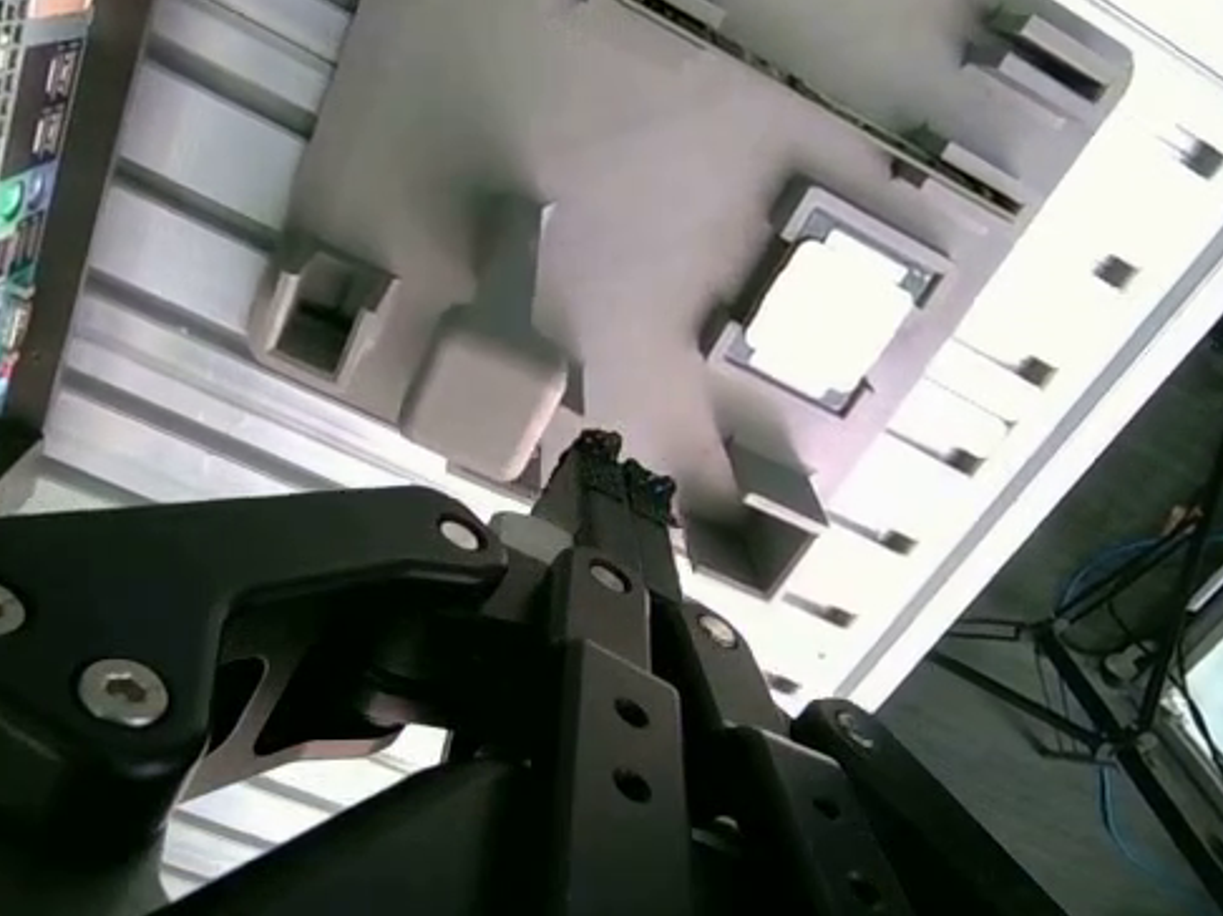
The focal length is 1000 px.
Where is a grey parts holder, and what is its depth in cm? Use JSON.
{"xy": [650, 106], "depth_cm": 30.4}
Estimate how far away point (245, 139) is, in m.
0.317
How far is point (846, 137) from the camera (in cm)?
30.7
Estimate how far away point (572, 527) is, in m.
0.147
